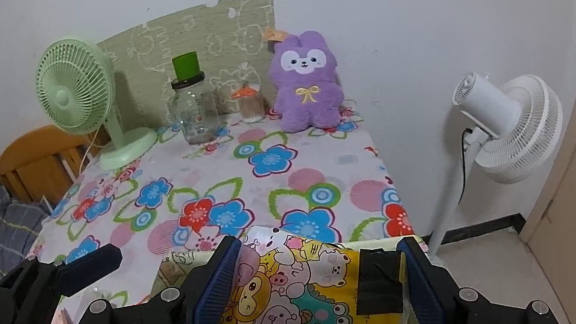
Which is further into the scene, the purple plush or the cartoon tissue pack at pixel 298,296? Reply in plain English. the purple plush
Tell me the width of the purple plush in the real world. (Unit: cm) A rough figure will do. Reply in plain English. 12 cm or so.
